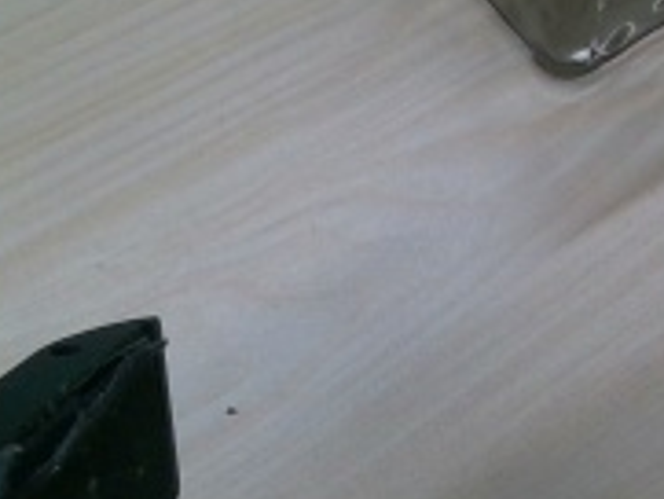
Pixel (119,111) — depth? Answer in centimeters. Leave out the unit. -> 22.2
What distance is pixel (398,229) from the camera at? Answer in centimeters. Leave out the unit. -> 19.4
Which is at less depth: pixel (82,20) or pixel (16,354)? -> pixel (16,354)
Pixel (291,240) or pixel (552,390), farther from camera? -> pixel (291,240)
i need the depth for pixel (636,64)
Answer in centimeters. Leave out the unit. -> 20.0
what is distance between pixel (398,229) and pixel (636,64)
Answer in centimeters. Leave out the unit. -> 7.7
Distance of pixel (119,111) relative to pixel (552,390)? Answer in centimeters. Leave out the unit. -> 13.2
